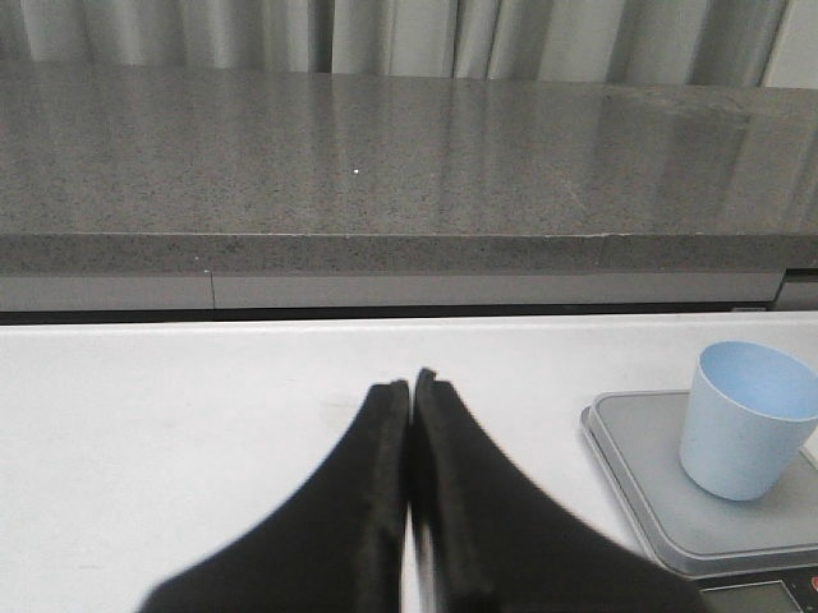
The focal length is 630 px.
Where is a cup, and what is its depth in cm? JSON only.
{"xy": [750, 415], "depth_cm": 36.5}
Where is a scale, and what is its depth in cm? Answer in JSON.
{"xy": [748, 554], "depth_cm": 37.3}
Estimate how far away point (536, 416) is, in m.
0.519
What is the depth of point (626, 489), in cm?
42.6
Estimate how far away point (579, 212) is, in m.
0.646
